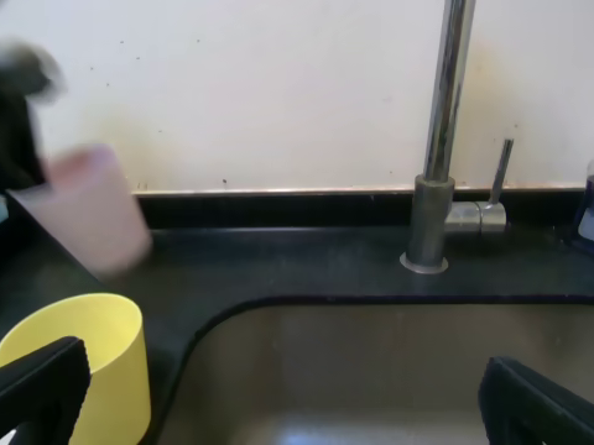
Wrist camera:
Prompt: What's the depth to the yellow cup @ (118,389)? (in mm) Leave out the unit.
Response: 217

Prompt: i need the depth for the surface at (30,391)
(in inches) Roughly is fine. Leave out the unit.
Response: 3

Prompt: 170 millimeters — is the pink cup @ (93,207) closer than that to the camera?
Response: Nope.

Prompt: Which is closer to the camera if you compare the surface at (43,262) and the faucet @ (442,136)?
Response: faucet @ (442,136)

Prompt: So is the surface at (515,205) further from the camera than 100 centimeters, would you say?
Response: Nope.

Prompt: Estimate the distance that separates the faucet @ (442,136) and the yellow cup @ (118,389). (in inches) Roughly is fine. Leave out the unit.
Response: 13

